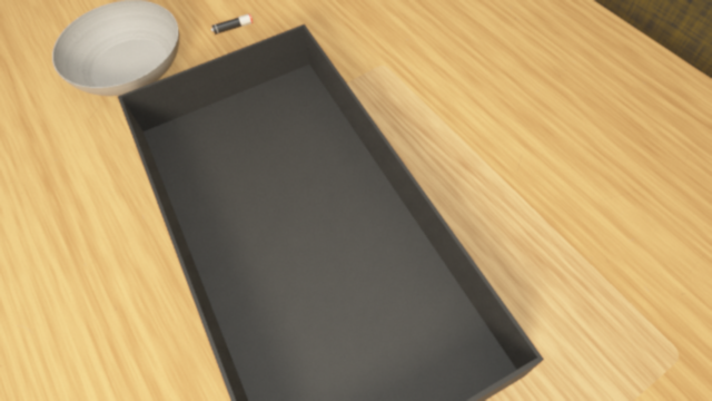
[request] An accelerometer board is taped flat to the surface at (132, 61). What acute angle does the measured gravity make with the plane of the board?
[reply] 90 deg
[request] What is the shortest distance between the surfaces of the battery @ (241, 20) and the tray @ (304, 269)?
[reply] 87 mm
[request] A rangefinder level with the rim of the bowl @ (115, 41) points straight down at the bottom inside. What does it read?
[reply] 32 mm
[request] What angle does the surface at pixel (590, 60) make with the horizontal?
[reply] 0 deg
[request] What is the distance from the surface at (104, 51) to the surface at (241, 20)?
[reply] 151 mm
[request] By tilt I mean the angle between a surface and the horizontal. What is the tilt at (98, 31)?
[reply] 51 deg
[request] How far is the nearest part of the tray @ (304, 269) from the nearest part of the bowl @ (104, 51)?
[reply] 30 mm
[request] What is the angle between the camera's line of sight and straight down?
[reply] 31 deg
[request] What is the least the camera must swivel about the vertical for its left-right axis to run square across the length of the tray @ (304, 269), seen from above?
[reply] 23 deg
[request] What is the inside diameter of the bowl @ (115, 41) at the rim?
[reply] 122 mm
